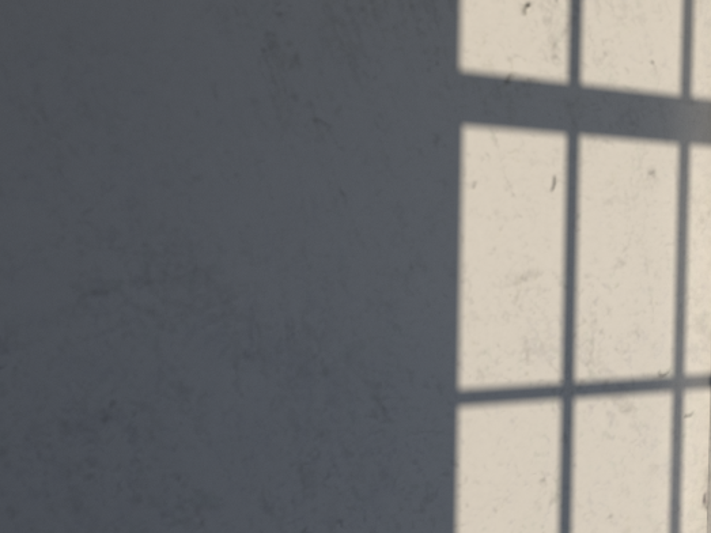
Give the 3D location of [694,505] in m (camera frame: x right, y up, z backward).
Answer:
(0.87, -0.62, -3.02)

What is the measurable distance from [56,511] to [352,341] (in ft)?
2.22

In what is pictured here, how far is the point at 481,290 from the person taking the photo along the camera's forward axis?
2692mm

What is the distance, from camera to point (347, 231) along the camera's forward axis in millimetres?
2528

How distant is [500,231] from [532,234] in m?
0.09

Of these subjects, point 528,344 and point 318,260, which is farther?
point 528,344

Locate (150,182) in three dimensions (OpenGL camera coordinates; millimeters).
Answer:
(-384, 156, -2326)

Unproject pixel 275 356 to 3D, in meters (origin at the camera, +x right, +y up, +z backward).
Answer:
(-0.16, -0.18, -2.45)

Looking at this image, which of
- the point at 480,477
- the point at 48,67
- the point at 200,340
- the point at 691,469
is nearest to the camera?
the point at 48,67

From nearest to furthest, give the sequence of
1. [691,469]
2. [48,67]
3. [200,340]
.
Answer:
[48,67] → [200,340] → [691,469]

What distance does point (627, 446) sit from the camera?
9.54ft

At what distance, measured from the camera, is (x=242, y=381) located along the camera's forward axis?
2.42m

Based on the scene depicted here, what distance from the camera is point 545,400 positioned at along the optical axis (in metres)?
2.79

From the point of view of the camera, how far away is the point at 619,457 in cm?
290

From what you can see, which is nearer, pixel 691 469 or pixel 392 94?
pixel 392 94

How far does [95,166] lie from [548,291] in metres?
1.08

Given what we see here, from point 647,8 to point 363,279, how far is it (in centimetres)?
102

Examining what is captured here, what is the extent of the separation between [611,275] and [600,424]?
1.19ft

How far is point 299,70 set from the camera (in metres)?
2.47

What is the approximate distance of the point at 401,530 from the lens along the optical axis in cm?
261

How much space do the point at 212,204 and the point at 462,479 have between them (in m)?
0.84

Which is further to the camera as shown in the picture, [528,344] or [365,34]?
[528,344]

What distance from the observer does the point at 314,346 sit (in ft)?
8.19
